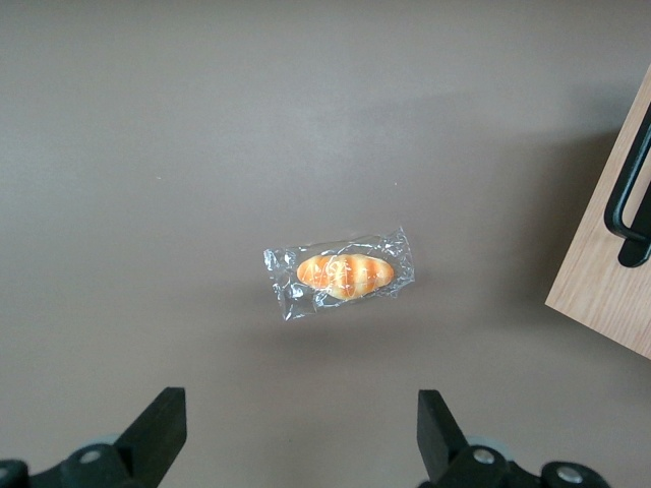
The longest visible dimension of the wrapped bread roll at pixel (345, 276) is 13.4 cm.
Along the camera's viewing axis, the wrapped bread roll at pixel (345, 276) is 53.5 cm out.
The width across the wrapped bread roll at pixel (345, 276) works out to 6.3 cm.
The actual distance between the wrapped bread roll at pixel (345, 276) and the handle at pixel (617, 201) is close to 31.5 cm.
